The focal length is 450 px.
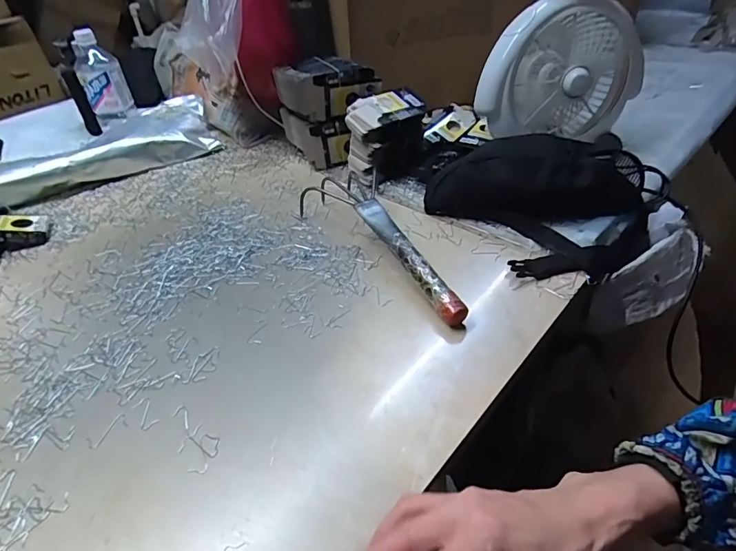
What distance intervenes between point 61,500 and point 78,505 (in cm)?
1.6

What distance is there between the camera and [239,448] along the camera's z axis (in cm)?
38.4

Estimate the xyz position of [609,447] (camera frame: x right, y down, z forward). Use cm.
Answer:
(39.7, 28.3, 73.6)

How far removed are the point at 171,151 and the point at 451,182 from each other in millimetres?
504

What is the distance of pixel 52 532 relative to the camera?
340 millimetres

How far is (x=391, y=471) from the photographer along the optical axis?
35.9cm

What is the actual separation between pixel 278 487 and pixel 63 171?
2.106ft

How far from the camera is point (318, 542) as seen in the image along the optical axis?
0.325 m

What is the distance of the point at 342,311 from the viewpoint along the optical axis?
1.631 ft

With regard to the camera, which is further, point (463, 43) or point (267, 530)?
point (463, 43)

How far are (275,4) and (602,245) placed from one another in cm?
60.1

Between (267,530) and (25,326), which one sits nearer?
(267,530)

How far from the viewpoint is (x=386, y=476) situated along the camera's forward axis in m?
0.357

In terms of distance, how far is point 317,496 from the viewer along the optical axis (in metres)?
0.348

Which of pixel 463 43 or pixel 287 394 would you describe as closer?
pixel 287 394

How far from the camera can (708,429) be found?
0.985ft

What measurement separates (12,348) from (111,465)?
0.703 ft

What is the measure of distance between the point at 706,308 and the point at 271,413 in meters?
1.195

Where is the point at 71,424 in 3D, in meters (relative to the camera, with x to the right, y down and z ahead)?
(-0.273, 0.137, 0.412)

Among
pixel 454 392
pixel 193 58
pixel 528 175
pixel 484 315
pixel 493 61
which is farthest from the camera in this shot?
pixel 193 58

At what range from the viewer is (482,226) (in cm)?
60.3

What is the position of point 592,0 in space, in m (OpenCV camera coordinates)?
(0.296, -0.364, 0.591)

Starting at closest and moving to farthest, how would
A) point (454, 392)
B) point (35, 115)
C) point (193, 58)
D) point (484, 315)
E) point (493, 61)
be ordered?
point (454, 392) → point (484, 315) → point (493, 61) → point (193, 58) → point (35, 115)
